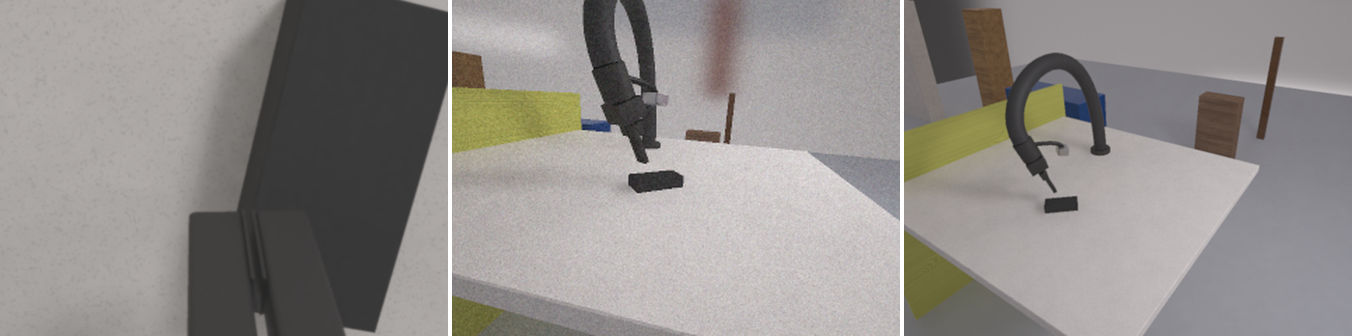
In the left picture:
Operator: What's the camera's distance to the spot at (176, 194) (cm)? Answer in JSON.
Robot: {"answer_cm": 17.5}
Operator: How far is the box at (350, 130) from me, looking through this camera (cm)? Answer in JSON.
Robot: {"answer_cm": 15.0}
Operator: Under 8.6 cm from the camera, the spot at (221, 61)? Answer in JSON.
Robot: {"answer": false}
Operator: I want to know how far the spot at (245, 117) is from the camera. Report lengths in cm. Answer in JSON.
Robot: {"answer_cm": 17.2}
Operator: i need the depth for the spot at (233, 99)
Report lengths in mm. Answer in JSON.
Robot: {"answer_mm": 170}
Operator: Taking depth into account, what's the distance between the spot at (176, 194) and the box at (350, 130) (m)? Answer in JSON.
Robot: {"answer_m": 0.067}
